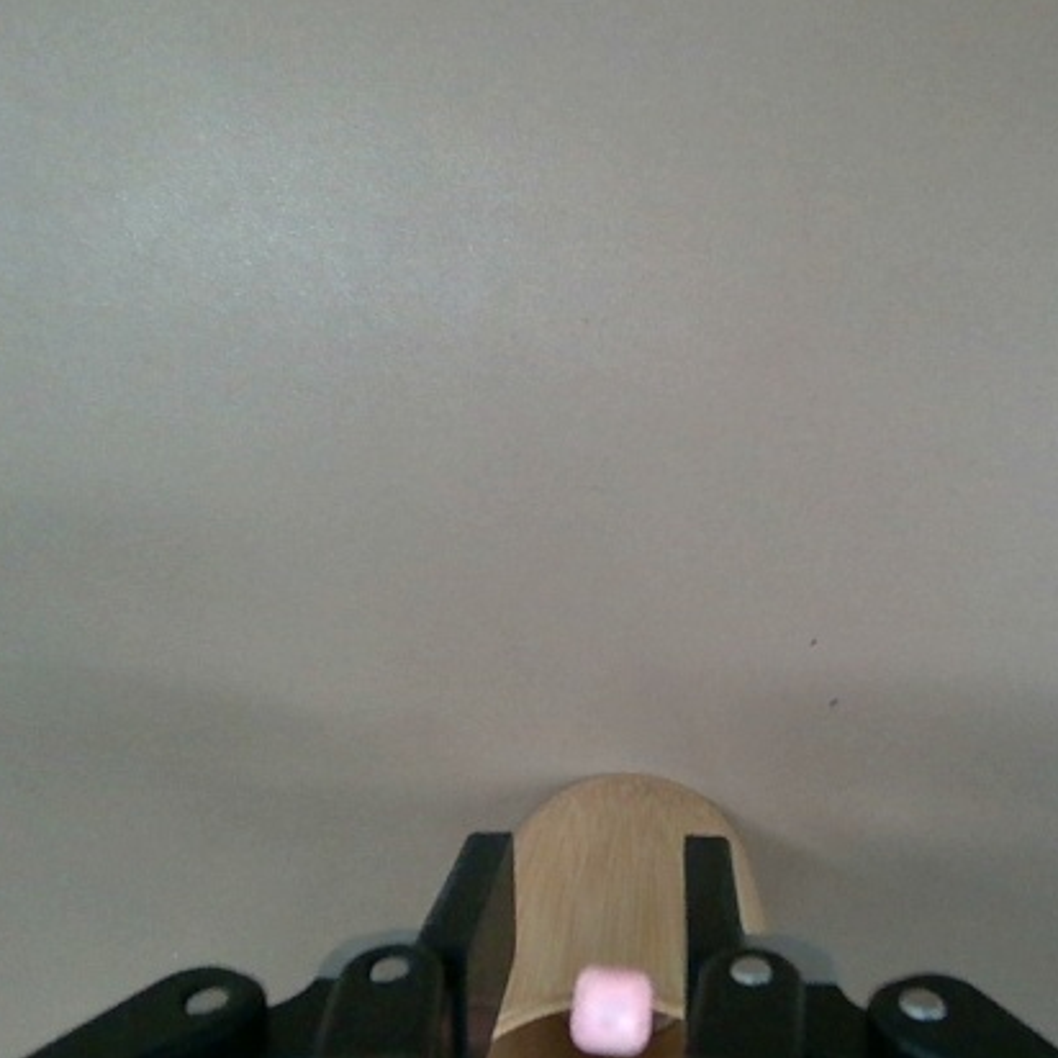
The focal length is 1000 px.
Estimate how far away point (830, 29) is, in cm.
28.5
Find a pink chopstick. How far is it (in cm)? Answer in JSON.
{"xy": [615, 1015], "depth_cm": 13.3}
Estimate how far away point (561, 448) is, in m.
0.30
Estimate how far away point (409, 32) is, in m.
0.29
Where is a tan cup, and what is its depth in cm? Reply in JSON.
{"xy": [615, 851], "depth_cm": 24.4}
